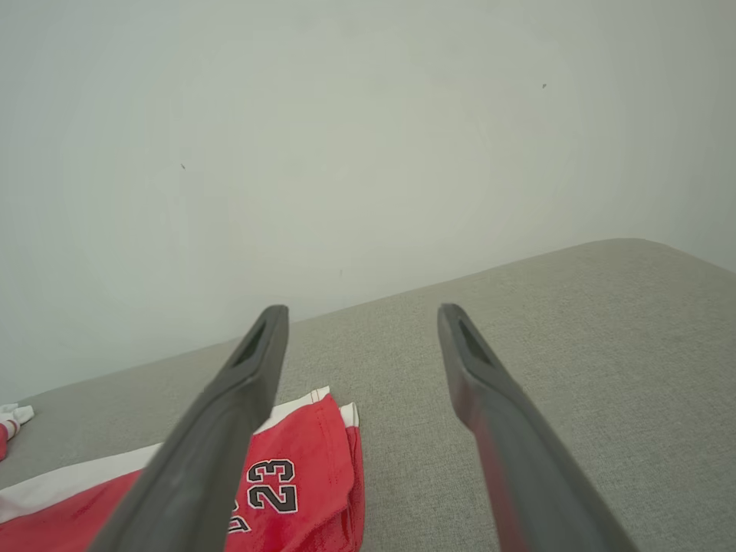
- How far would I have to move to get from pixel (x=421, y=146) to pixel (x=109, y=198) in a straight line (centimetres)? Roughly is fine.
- About 50 cm
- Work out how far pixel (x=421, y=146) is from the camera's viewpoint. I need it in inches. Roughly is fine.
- About 22 in
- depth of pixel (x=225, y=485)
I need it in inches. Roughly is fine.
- About 3 in
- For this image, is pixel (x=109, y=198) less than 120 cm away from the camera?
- Yep
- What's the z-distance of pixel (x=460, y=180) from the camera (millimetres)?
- About 585 mm
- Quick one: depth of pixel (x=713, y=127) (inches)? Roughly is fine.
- About 22 in
